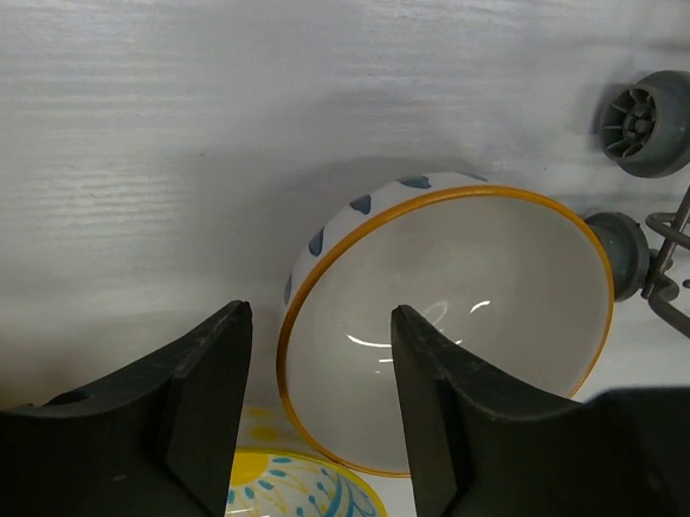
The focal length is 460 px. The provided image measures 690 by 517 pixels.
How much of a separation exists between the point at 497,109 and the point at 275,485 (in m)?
0.191

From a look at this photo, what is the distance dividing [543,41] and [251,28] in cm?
9.9

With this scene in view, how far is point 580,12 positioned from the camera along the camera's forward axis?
6.18 inches

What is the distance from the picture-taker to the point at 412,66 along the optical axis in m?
0.154

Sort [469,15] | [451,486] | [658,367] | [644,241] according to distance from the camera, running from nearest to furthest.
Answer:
1. [451,486]
2. [469,15]
3. [644,241]
4. [658,367]

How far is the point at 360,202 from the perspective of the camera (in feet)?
0.445

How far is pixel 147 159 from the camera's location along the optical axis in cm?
15.0

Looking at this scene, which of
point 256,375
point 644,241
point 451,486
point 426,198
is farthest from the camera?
point 256,375

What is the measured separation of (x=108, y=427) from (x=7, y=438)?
1.4 centimetres

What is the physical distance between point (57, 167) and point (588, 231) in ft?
0.547

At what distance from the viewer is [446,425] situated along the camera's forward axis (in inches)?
2.70

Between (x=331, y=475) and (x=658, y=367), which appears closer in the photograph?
(x=331, y=475)

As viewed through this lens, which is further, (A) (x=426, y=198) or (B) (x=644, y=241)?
(B) (x=644, y=241)

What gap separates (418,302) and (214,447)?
11.5 cm

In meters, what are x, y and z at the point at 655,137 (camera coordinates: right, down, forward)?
(0.103, -0.040, 0.153)

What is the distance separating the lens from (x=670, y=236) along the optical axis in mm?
157

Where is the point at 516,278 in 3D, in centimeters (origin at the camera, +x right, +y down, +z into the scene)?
(7.1, 0.8, 19.3)

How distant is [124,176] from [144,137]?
0.049 feet

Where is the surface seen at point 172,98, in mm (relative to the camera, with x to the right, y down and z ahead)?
(-54, -50, 144)

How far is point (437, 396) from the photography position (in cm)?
7.6

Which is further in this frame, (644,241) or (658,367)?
(658,367)

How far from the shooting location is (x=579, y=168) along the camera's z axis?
18.4 centimetres

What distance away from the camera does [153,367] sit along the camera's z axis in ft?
0.301
